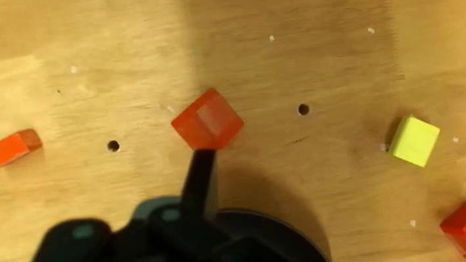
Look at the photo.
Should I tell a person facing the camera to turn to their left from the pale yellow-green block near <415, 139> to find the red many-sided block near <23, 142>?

no

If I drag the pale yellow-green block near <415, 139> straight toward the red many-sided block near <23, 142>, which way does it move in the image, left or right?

left

